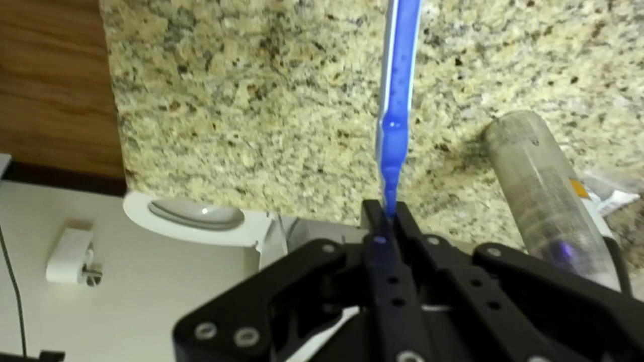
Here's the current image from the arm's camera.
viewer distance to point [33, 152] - 1.77 m
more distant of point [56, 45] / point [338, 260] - Point [56, 45]
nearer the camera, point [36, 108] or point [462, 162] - Point [462, 162]
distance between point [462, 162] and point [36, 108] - 1.86 m
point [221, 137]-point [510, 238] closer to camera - Point [221, 137]
